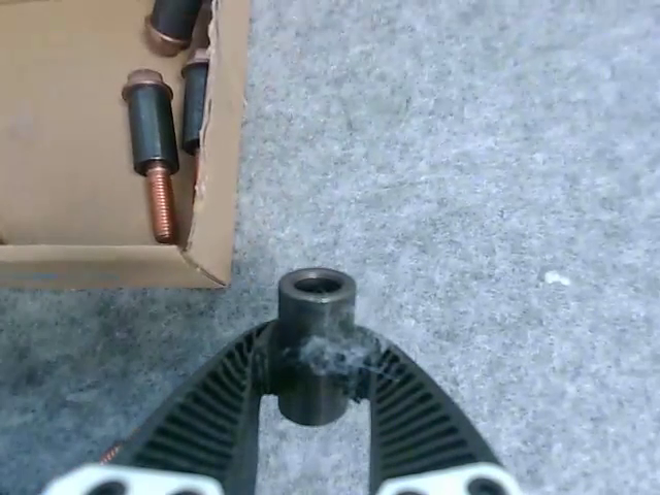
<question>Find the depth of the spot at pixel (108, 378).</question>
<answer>18.5 cm</answer>
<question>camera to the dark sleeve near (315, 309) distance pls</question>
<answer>10.4 cm</answer>
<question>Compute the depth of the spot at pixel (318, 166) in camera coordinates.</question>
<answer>20.3 cm</answer>
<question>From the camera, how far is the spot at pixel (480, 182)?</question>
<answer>19.7 cm</answer>
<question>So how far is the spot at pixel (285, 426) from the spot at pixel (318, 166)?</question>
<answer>10.7 cm</answer>
